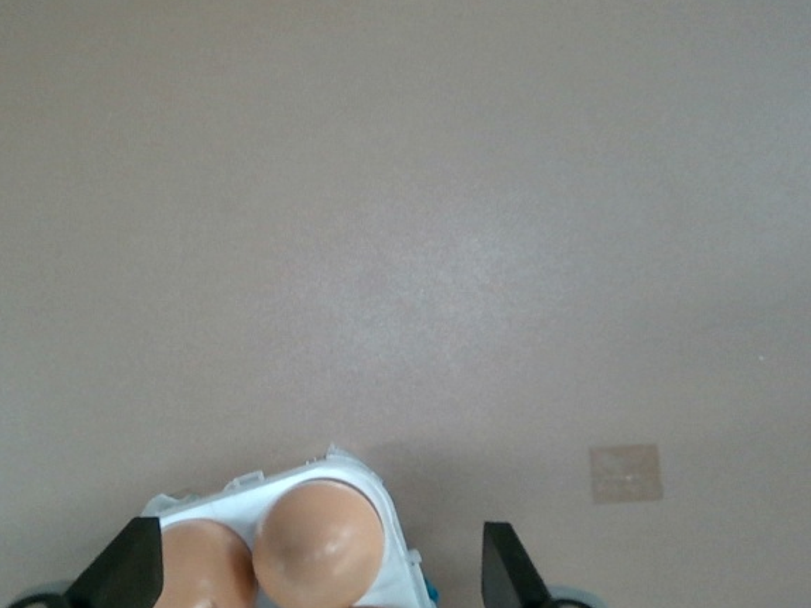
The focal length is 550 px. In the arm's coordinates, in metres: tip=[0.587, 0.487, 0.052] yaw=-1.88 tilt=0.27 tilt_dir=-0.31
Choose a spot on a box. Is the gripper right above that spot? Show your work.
Box: pixel (388, 524)
Spot straight below the gripper: (328, 527)
Offset right in the picture ≈ 0.020 m
Offset up in the picture ≈ -0.005 m
Picture right, in the arm's axes = (cos(yaw), sin(yaw)) = (cos(-1.88), sin(-1.88)) = (-0.304, -0.953)
Picture up, in the arm's axes = (-sin(yaw), cos(yaw)) = (0.953, -0.304)
Move = offset right · picture right + offset up · picture up = 0.020 · (-0.304, -0.953) + (-0.005) · (0.953, -0.304) = (-0.011, -0.018) m
Target = tip + move = (0.587, 0.487) + (-0.011, -0.018) = (0.576, 0.469) m
Distance to move = √((-0.011)² + (-0.018)²) = 0.021 m
Lined up (within 0.02 m)? 0.021 ≥ 0.02, so no
